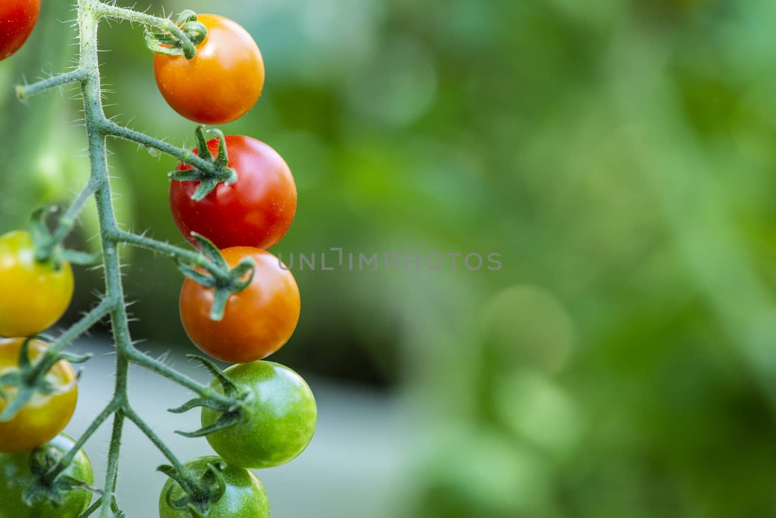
true distance the green unripe tomato @ (266, 417) to the spot at pixel (32, 139):
12.8 centimetres
estimated depth of the small side stem @ (170, 252):
21.5 centimetres
real distance the small side stem @ (170, 252) to the orange tomato @ (244, 310):
3.0 centimetres
distant one of the partially visible red tomato @ (240, 200), the hairy green stem @ (160, 146):
The partially visible red tomato
the green unripe tomato @ (266, 417) range from camera:
24.8 centimetres
